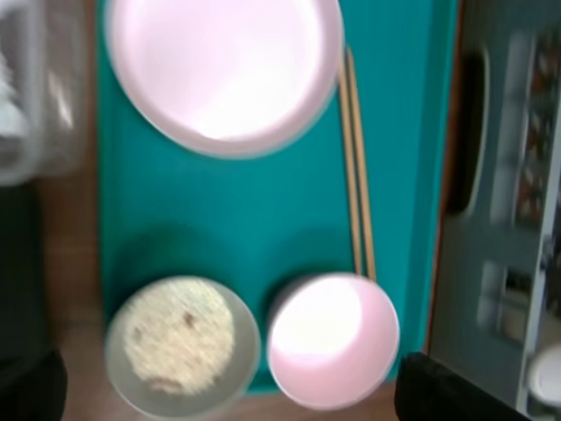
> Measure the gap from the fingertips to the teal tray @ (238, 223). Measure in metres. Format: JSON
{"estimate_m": 0.282}
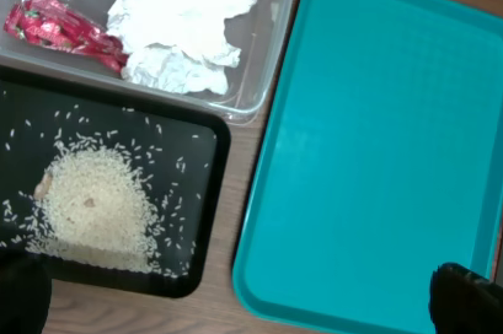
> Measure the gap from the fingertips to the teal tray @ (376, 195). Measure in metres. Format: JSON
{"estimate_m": 0.410}
